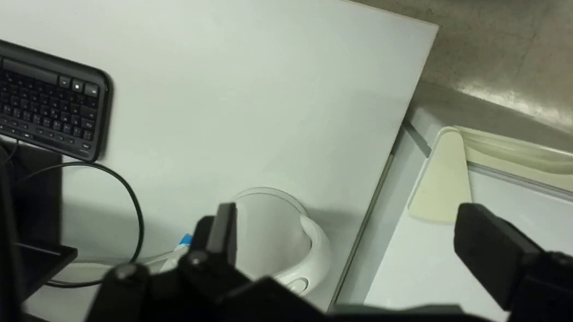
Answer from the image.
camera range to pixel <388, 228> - 57.7 centimeters.
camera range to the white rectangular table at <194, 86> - 67.0 centimeters.
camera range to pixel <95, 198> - 76.6 centimeters.
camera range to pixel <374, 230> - 65.1 centimeters.
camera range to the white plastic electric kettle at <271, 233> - 62.0 centimeters.
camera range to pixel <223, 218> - 14.2 centimeters.
